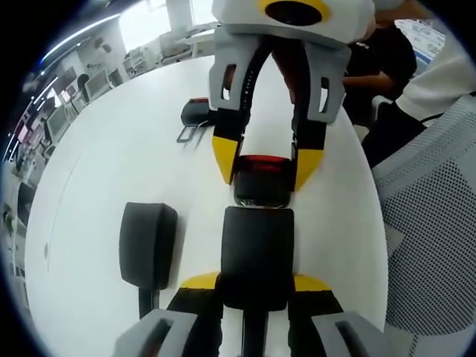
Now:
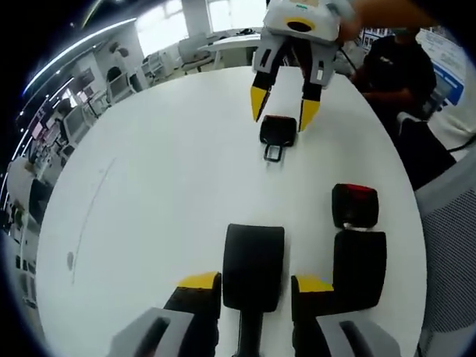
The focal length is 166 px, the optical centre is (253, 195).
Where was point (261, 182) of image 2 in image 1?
[173, 159]
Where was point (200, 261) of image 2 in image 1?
[116, 234]
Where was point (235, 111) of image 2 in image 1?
[176, 97]
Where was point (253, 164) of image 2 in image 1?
[172, 143]
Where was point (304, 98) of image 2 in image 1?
moved
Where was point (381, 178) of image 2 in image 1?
hidden
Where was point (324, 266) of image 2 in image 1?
[218, 248]
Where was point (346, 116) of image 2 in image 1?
hidden
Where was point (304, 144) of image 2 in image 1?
hidden
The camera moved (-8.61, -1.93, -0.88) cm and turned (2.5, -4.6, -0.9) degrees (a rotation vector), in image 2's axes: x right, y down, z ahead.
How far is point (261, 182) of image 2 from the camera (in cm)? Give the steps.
Match in image 1: (173, 159)
Lens distortion: too large to triangulate
Estimated depth ≈ 18.9 cm
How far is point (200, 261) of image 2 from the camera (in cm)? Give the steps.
Match in image 1: (116, 234)
Lens distortion: too large to triangulate
Estimated depth ≈ 14.9 cm
